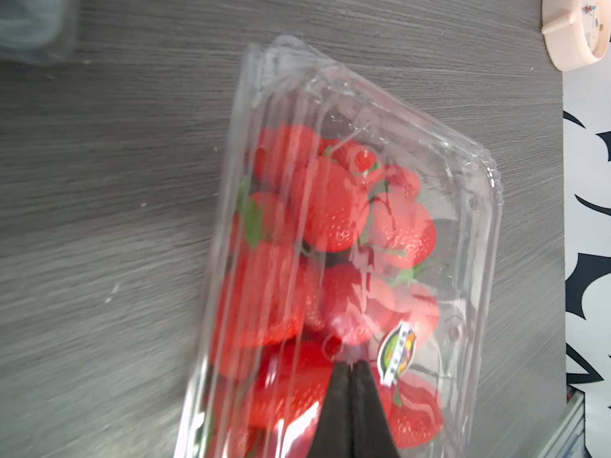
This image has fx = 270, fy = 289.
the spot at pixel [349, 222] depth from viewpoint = 12.8 centimetres
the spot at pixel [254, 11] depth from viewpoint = 16.3 centimetres
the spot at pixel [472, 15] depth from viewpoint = 24.5 centimetres
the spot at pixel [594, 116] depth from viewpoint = 36.1 centimetres
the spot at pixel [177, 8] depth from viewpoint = 14.7 centimetres
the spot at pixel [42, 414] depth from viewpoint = 14.0 centimetres
